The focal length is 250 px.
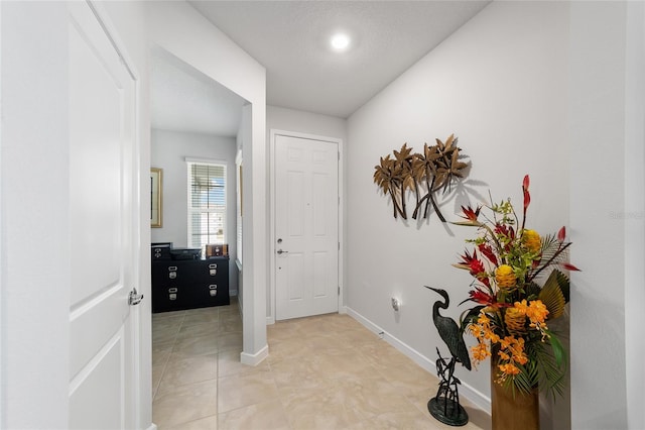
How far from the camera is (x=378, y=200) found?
275 centimetres

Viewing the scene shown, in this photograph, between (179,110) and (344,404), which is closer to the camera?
(344,404)

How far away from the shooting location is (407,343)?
2303 mm

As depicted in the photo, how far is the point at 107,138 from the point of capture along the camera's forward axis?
97 cm

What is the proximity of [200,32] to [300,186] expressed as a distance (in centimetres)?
177

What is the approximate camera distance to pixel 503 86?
1540 millimetres

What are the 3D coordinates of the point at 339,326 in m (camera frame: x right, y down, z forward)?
(0.19, 1.29, 2.93)

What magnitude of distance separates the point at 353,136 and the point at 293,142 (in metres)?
0.77

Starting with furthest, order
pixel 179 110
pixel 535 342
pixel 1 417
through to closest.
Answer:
pixel 179 110 → pixel 535 342 → pixel 1 417

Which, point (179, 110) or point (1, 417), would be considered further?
point (179, 110)

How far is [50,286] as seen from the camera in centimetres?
45

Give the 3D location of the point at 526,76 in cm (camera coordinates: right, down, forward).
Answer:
(114, -78, 142)

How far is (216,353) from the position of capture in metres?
2.34

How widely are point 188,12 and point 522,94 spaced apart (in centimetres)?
211

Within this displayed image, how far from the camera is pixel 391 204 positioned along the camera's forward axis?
253 cm

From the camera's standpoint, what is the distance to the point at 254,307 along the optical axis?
7.15 feet

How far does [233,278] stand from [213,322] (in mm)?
1129

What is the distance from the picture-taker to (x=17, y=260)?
1.29ft

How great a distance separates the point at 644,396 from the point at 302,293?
2703 mm

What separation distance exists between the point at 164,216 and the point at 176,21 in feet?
9.75

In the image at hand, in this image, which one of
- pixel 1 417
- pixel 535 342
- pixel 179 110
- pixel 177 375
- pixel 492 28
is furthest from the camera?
pixel 179 110

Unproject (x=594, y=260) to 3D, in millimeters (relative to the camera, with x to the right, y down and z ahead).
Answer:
(1005, 170, 937)

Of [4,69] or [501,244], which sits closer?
[4,69]
